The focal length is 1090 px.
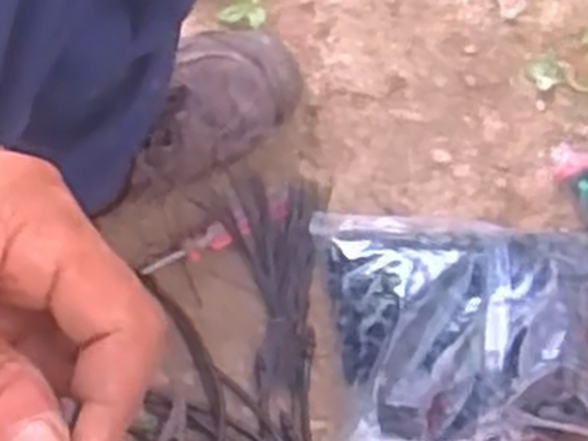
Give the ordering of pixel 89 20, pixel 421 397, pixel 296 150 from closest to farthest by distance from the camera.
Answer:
pixel 89 20 < pixel 421 397 < pixel 296 150

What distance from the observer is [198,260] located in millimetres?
816

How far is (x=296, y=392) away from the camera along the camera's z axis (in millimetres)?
800

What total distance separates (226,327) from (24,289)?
1.830 ft

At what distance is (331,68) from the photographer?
850 mm

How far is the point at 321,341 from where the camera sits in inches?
32.30

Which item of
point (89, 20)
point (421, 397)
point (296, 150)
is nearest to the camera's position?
point (89, 20)

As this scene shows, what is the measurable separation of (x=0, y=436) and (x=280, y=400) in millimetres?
559

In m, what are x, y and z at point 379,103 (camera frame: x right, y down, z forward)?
(0.066, -0.090, 0.857)

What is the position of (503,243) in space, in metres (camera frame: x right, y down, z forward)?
(0.151, 0.017, 0.798)

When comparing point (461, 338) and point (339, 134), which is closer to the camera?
point (461, 338)

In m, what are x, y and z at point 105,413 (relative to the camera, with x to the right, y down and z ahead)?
(-0.044, 0.045, 0.249)

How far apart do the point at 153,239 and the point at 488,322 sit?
0.821 ft

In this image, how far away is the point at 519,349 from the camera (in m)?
0.759

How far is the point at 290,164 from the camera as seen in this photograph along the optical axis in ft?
2.760

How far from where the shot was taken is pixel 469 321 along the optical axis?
0.763 m

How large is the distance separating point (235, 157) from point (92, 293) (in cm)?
55.1

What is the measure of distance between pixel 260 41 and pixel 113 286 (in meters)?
0.580

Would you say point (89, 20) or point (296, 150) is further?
point (296, 150)

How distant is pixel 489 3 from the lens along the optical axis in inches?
34.87

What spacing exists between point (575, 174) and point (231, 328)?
0.285m

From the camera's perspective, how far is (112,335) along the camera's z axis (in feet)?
0.823
